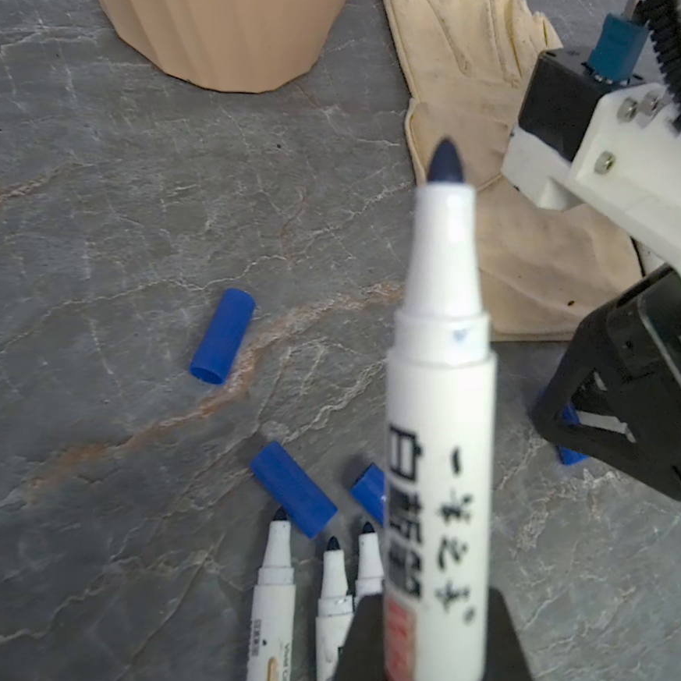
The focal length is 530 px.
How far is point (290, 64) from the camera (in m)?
0.254
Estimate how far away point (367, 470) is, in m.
0.202
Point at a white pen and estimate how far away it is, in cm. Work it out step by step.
Location: (441, 386)
Opposite edges: (384, 470), (492, 472)
Span in pixels = sqrt((492 - 384)**2 + (472 - 470)**2) = 108 px
True span ~ 1.2 cm
Depth = focal length * true span / span in pixels = 530 * 1.2 / 108 = 5.9 cm
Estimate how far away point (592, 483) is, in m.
0.248
